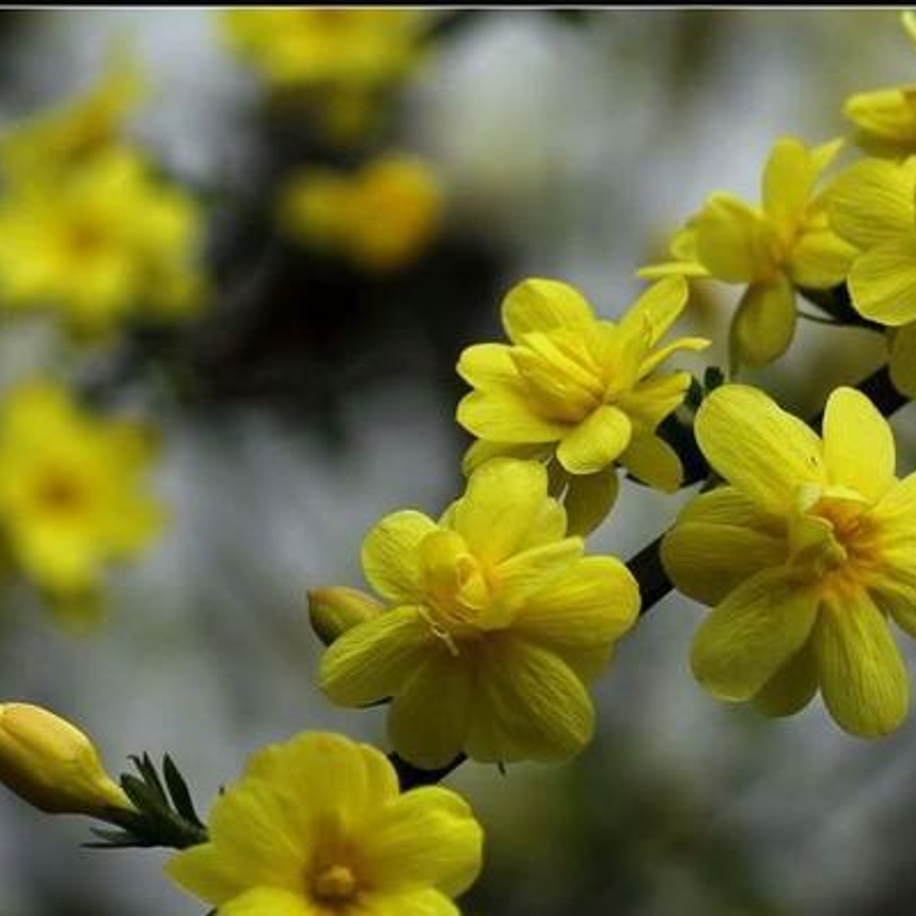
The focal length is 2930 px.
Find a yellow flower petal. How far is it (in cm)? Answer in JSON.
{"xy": [859, 667], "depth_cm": 32.1}
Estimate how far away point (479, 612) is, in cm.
31.0
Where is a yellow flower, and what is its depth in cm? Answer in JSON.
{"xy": [820, 559], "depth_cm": 31.5}
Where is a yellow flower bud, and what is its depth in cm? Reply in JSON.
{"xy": [44, 761], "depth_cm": 32.1}
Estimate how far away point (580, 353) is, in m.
0.33
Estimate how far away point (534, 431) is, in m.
0.33
